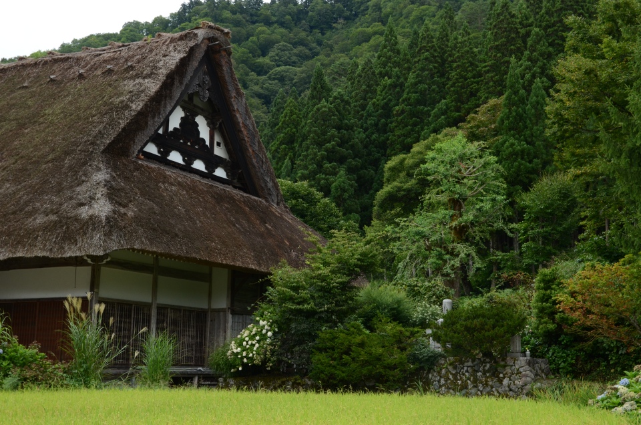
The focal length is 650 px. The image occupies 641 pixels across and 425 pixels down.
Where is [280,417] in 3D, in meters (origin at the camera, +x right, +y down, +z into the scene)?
(-0.37, 1.88, 5.97)

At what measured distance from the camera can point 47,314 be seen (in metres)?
11.4

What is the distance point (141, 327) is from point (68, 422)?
6693mm

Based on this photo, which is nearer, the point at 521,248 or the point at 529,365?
the point at 529,365

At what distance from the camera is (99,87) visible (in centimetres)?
1366

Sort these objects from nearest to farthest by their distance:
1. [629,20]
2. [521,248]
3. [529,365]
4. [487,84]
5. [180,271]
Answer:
[529,365] → [180,271] → [629,20] → [521,248] → [487,84]

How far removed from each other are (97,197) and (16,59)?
8.69 m

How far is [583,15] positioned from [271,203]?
2493cm

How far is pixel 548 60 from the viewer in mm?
33406

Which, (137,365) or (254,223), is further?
(254,223)

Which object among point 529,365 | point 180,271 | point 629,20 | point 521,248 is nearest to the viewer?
point 529,365

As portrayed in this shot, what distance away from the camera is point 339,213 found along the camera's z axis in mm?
27062

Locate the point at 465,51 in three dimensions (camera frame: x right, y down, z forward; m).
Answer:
(8.17, -9.03, 36.50)

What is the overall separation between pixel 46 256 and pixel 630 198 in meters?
12.7

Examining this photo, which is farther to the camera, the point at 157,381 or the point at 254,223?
the point at 254,223

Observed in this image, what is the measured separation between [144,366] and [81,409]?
4.38 metres

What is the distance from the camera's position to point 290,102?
128ft

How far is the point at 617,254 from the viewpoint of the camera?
17672 mm

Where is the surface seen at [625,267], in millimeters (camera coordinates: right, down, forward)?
(5105, 923, 10867)

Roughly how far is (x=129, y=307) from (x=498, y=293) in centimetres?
1205

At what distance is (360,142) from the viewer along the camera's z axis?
37438 mm

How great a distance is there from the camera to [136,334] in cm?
1192

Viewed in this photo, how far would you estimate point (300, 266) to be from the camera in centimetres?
1396
